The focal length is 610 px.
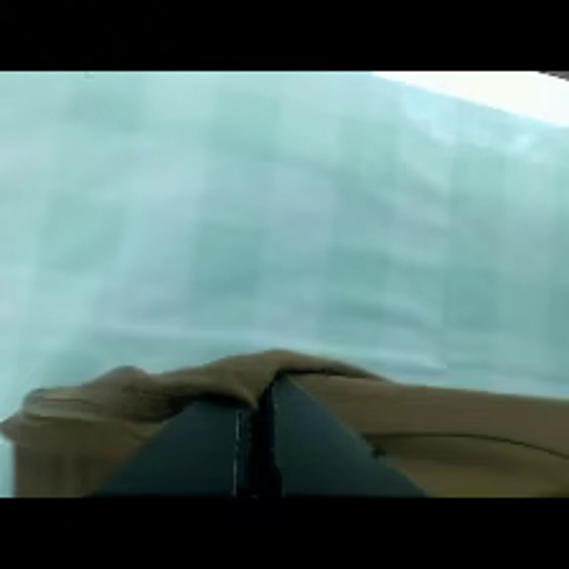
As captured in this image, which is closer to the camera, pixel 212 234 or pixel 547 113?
pixel 212 234

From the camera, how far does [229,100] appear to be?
1.145 ft

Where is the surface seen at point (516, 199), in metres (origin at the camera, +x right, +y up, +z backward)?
(0.163, 0.062, -0.396)

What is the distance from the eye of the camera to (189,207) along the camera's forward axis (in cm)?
33.4

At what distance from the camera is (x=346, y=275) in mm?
357

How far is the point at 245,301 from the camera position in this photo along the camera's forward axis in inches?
13.28

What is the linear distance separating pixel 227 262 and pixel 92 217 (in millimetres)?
75

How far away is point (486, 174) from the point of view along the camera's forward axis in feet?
1.29

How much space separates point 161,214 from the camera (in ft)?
1.08

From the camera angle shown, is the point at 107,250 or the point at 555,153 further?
the point at 555,153

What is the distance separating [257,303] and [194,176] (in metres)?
0.08

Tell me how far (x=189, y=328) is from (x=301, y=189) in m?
0.10

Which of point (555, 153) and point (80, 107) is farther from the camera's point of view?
point (555, 153)

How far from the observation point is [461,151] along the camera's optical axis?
391 millimetres

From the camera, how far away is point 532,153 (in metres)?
0.41

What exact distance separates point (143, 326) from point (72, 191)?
7.9 cm

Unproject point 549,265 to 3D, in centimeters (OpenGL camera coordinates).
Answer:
(18.5, 1.9, -39.6)

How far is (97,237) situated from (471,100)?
0.836 feet

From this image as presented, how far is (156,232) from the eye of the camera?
328mm

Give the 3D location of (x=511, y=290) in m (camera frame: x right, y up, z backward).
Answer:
(0.156, 0.002, -0.386)

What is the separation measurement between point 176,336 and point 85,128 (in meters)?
0.12
